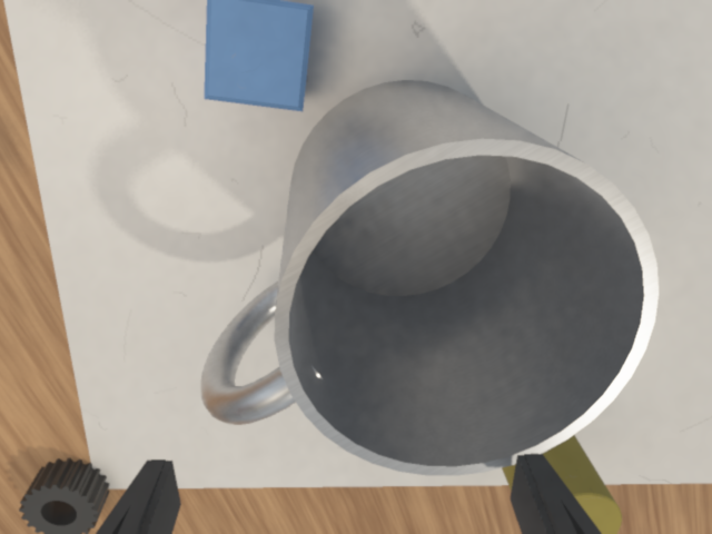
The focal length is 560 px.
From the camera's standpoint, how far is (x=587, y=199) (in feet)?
0.421

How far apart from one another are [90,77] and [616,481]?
282 mm

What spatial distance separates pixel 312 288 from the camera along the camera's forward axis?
177 mm

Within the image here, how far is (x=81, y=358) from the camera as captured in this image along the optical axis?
0.732ft

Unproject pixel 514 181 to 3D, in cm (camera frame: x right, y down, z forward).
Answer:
(5.5, -2.9, 19.6)

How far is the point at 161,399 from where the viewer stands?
0.768 ft

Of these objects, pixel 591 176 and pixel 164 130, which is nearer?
pixel 591 176

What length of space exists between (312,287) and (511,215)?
7.7 cm

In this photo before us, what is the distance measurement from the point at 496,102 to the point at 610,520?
14.8cm

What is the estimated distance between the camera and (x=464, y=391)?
0.161m

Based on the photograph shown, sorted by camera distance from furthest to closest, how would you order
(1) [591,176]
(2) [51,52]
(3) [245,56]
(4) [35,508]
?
1. (4) [35,508]
2. (2) [51,52]
3. (3) [245,56]
4. (1) [591,176]

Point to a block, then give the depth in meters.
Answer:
(257, 52), 0.154 meters

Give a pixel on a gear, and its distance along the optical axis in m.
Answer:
[69,488], 0.231 m

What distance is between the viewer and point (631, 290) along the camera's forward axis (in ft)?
0.411

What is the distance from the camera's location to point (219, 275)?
0.696ft

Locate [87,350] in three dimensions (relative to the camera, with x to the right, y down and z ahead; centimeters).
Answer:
(-10.7, 3.3, 22.2)

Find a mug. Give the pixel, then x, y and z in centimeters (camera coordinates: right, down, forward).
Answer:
(443, 288), at (3.3, 0.8, 21.5)

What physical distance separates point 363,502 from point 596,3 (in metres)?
0.226

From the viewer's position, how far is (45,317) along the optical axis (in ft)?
0.704
